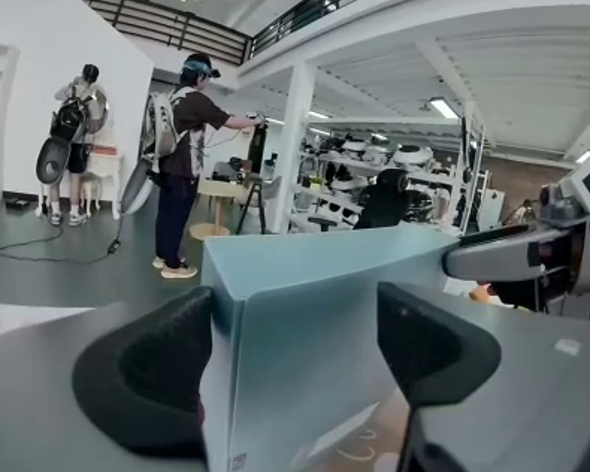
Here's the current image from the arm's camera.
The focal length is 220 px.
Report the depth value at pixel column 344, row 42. 1.74m
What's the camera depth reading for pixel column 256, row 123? 1.55m
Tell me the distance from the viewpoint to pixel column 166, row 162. 1.34m
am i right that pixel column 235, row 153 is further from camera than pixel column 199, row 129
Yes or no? yes
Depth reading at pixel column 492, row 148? 4.64m
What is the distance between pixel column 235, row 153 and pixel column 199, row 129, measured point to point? 4.73m
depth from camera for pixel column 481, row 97 2.48m
